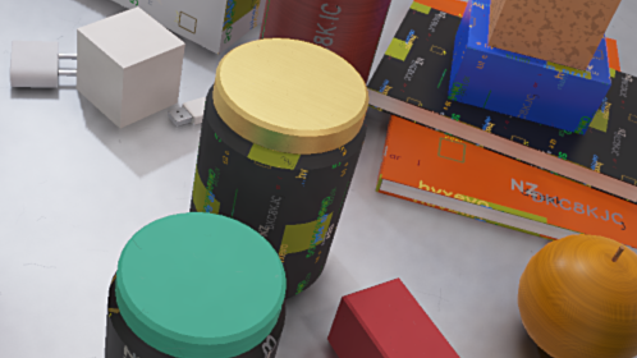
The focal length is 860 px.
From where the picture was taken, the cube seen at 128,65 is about 0.52 m away.
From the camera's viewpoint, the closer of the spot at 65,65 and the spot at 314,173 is the spot at 314,173.
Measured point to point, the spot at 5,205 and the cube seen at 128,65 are 0.11 m apart.
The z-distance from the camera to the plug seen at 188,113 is 0.57 m.
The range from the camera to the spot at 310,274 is 0.47 m.
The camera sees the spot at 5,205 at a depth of 0.49 m.
